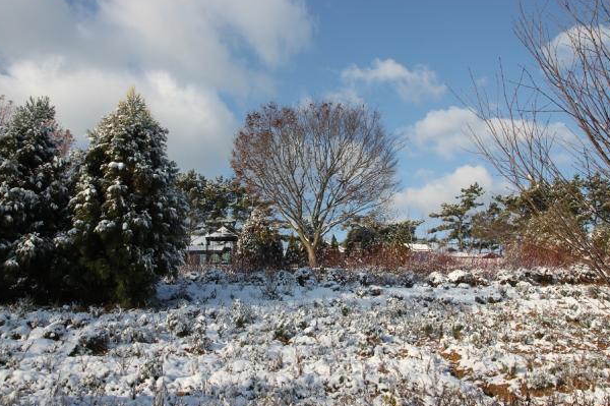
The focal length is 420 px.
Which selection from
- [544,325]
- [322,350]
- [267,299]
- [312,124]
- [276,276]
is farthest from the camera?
[312,124]

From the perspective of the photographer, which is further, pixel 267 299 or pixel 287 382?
pixel 267 299

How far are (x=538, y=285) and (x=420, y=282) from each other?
3071 millimetres

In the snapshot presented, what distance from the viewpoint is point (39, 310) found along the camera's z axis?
7.32 m

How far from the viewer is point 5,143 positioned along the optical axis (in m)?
8.70

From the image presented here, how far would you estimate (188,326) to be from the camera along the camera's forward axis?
6.73 meters

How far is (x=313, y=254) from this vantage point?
20.1 m

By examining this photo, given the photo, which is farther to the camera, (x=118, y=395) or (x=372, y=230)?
(x=372, y=230)

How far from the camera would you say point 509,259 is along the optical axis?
14.7 meters

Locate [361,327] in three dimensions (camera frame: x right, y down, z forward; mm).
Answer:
(917, 2010, 6811)

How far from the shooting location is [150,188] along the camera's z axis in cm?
859

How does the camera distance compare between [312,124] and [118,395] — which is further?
[312,124]

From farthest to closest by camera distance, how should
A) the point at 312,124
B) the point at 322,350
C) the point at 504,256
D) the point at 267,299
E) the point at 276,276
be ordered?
the point at 312,124 > the point at 504,256 > the point at 276,276 > the point at 267,299 > the point at 322,350

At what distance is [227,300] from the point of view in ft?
30.8

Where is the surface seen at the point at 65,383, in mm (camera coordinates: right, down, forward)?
(-2597, 1951, 4628)

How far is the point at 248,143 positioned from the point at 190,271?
917 cm

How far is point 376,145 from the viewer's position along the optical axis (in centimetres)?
2075

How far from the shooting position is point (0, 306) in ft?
24.4

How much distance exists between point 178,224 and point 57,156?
313 centimetres

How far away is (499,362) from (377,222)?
16.2 metres

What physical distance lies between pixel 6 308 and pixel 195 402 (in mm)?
5147

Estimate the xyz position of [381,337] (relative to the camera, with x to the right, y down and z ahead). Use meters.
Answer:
(1.19, 2.07, 6.49)

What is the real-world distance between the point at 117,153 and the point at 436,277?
28.3ft
